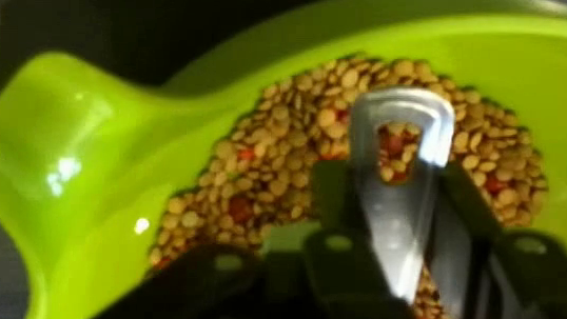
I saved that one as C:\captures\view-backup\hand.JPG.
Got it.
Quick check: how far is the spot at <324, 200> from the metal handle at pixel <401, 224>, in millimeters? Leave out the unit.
25
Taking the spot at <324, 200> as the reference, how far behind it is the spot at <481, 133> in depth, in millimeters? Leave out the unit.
86
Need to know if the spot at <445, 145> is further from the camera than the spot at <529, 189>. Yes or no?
No.
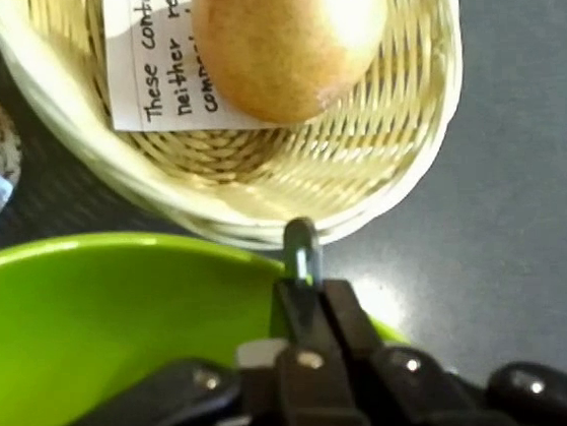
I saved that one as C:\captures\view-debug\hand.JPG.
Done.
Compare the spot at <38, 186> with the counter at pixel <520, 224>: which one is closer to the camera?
spot at <38, 186>
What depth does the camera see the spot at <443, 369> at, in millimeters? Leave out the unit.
130
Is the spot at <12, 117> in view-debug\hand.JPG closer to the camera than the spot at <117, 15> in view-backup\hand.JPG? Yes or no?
No.
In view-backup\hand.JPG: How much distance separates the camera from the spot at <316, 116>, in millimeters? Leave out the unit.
230
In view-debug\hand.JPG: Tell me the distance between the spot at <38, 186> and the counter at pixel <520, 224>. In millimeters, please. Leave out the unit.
184
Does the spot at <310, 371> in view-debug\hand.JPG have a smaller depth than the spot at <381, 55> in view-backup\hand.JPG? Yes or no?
Yes.
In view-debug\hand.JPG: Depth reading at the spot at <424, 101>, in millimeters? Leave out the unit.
259
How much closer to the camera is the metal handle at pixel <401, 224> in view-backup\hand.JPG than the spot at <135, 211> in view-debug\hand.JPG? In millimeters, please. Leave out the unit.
87
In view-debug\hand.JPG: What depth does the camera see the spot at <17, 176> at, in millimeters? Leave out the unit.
241
